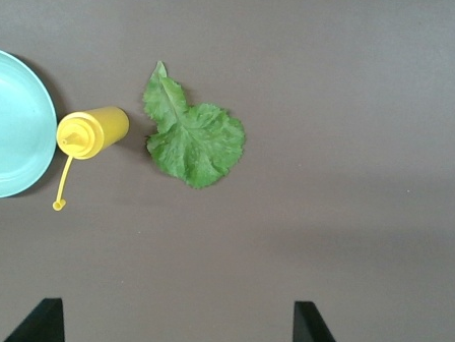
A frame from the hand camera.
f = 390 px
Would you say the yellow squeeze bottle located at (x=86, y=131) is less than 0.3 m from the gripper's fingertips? yes
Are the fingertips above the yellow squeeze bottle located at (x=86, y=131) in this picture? no
